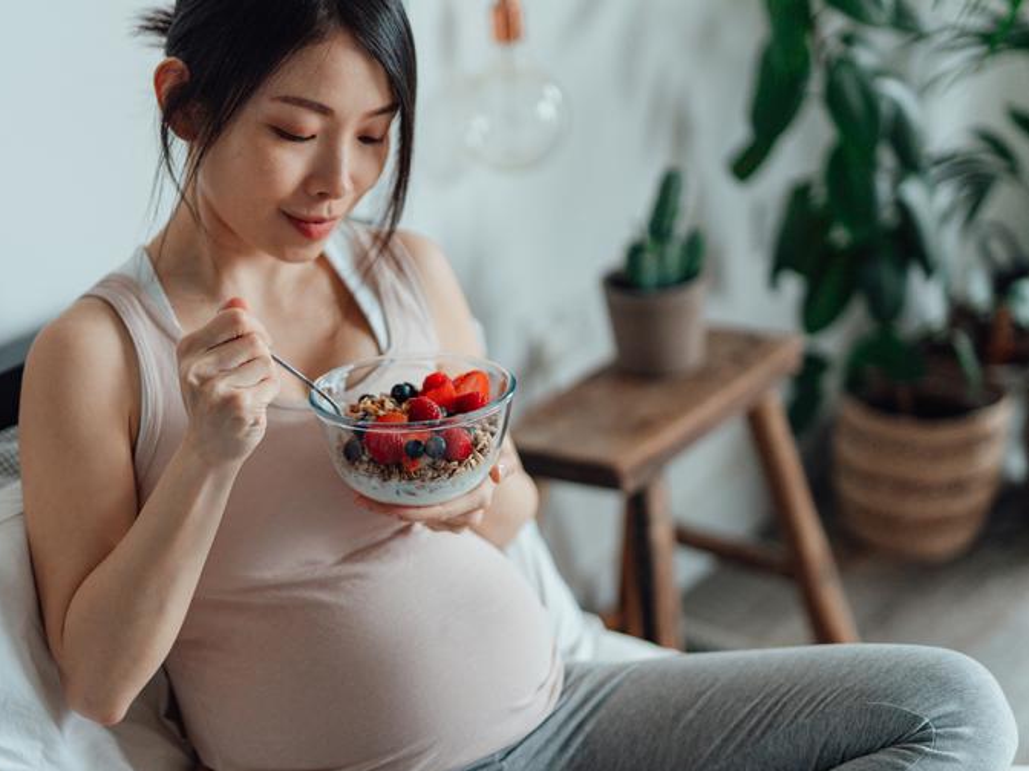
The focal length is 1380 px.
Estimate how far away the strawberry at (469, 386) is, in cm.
119.1
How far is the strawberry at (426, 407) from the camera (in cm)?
113.5
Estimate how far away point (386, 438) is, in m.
1.13
